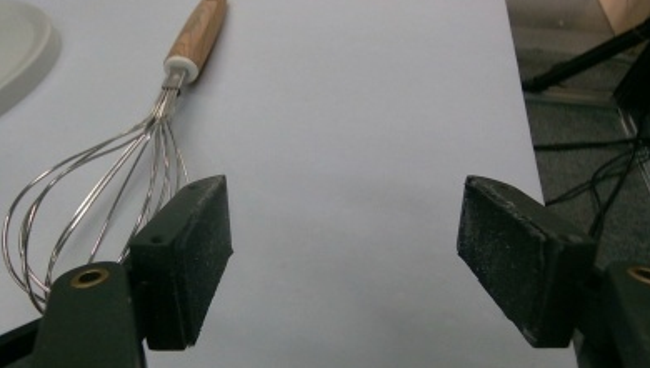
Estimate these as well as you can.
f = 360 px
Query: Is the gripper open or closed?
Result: The gripper is open.
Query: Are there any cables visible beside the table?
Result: Yes, there are dark cables beside the table.
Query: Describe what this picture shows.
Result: Two dark gripper fingers are held over a pale tabletop with a wooden-handled wire whisk on the left, part of a white round object in the corner, and dark cables on the floor to the right.
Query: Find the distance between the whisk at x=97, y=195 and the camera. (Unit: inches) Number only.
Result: 6.9
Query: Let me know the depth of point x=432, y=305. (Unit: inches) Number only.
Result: 5.2
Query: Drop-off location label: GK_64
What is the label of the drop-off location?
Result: GK_64
